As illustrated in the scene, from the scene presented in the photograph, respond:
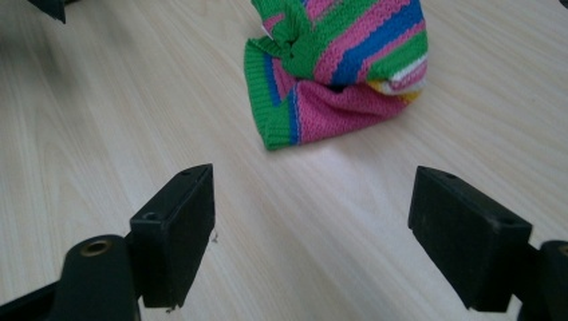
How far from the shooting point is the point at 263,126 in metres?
0.217

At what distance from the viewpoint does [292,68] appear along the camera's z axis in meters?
0.211

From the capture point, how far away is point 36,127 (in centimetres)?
23.7

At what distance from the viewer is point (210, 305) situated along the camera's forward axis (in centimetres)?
17.0

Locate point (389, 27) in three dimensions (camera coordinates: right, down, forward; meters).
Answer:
(0.068, -0.086, 0.187)

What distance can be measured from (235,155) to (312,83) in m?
0.075

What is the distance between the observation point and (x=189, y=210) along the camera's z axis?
0.075 meters

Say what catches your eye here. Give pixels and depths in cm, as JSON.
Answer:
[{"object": "cloth", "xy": [342, 67], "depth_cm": 17.5}]

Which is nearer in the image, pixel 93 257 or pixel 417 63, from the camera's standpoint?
pixel 93 257

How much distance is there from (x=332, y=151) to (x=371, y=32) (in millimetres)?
82

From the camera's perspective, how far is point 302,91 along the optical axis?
20.5 cm

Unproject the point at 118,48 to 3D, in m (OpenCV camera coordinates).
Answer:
(-0.154, -0.104, 0.270)

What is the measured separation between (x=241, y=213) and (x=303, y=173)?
0.050m

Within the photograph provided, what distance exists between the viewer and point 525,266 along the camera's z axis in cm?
6.4

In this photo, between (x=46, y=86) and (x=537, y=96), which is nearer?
(x=537, y=96)

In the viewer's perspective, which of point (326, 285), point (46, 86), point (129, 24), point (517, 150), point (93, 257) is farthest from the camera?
point (129, 24)

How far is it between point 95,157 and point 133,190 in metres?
0.046

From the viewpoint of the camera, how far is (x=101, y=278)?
53 mm
